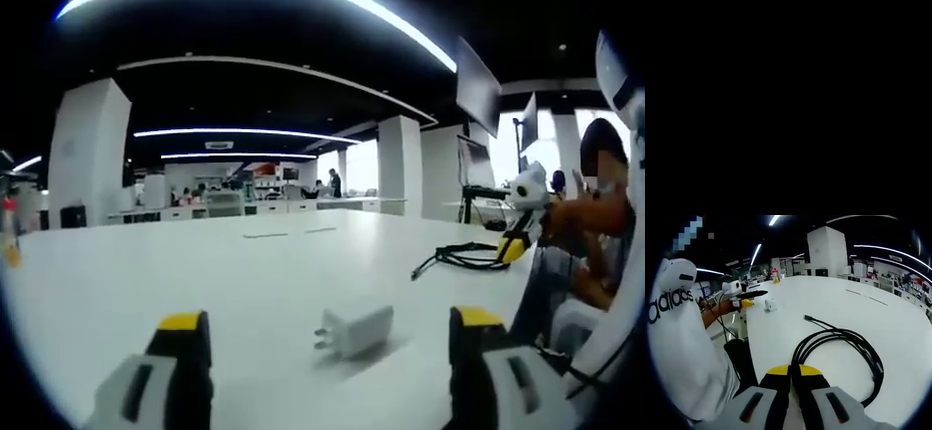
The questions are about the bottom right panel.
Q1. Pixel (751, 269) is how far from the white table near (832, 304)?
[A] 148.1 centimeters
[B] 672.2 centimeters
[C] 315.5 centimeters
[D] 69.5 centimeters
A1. [B] 672.2 centimeters

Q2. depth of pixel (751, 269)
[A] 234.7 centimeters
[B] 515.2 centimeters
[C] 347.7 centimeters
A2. [B] 515.2 centimeters

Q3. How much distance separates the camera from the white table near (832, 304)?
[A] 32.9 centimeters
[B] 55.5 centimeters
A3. [A] 32.9 centimeters

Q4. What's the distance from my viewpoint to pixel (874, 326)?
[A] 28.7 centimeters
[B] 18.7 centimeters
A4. [B] 18.7 centimeters

